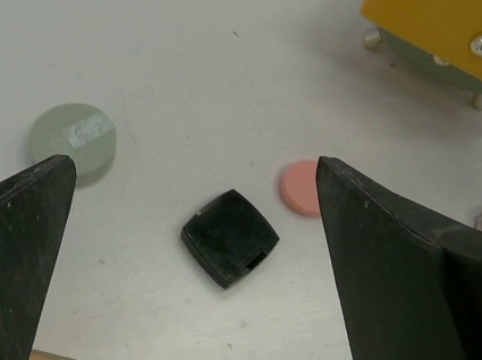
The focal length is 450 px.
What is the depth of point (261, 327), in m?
0.360
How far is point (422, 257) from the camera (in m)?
0.075
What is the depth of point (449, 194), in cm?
46.8
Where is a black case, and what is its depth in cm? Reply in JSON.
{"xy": [229, 237], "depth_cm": 37.7}
